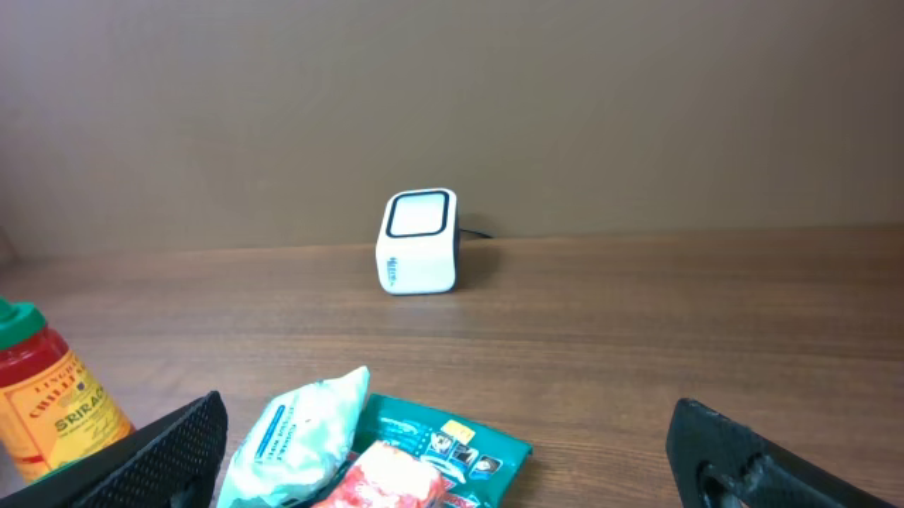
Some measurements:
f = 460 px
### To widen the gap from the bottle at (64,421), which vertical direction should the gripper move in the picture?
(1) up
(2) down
1

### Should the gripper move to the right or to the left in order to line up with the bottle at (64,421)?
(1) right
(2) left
2

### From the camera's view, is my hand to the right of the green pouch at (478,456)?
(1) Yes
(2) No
2

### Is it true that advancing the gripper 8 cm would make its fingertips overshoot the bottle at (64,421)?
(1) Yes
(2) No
2

